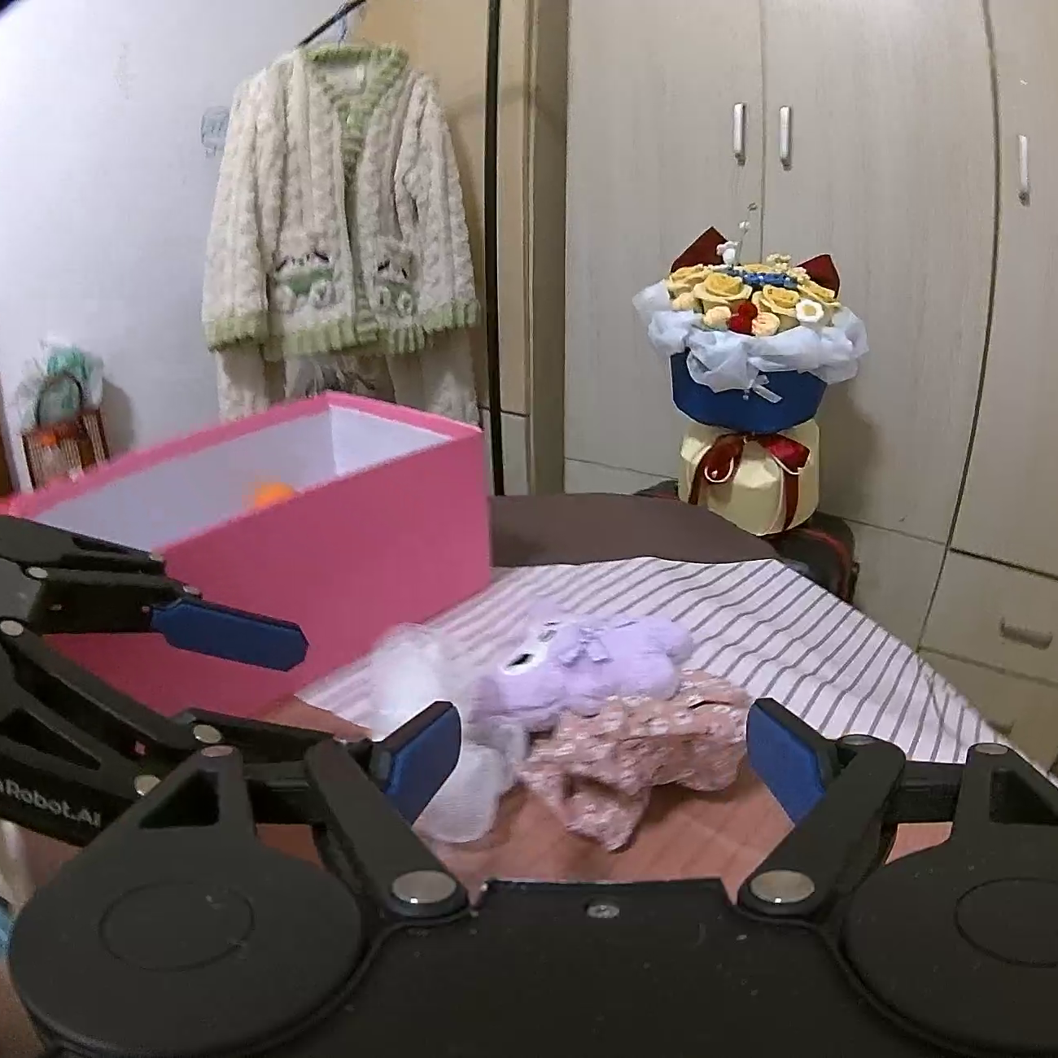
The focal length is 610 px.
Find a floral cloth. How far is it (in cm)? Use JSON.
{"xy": [651, 741], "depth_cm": 21.1}
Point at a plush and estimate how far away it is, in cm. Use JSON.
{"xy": [594, 660], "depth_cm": 25.9}
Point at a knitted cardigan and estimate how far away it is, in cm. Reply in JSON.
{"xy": [334, 253], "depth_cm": 91.1}
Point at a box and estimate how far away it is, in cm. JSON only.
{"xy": [334, 554], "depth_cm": 29.7}
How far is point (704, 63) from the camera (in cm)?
68.5
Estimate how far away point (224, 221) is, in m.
0.766
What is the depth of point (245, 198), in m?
0.761
